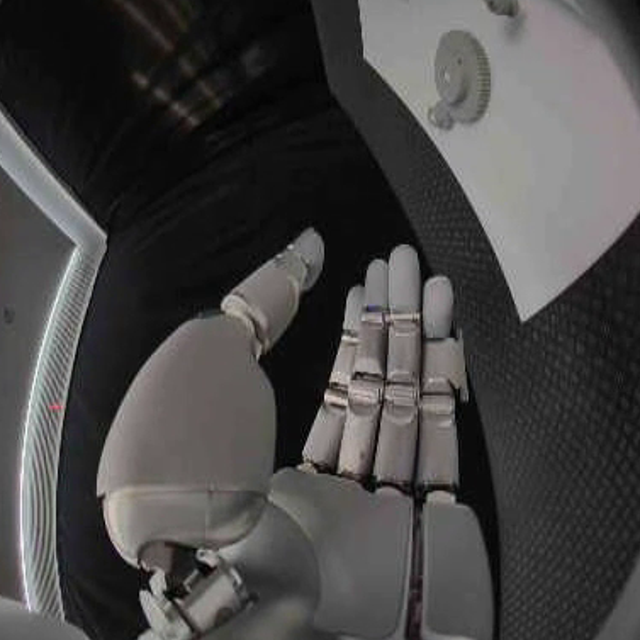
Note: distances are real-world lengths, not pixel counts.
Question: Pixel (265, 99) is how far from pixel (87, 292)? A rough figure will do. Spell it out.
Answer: One thousand six hundred seventy-seven millimetres

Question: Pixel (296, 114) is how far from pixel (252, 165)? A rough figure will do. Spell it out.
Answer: Three hundred forty-one millimetres

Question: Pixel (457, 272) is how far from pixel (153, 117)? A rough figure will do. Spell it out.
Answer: One thousand six hundred twenty-five millimetres

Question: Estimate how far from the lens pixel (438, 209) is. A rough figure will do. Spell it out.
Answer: Two hundred fifty-six millimetres

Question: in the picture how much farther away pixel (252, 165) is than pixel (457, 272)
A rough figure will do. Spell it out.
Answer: Seven hundred ninety-nine millimetres

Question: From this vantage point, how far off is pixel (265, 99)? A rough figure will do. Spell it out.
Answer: One thousand eighty-four millimetres

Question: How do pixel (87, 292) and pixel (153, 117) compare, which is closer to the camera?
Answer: Pixel (153, 117)

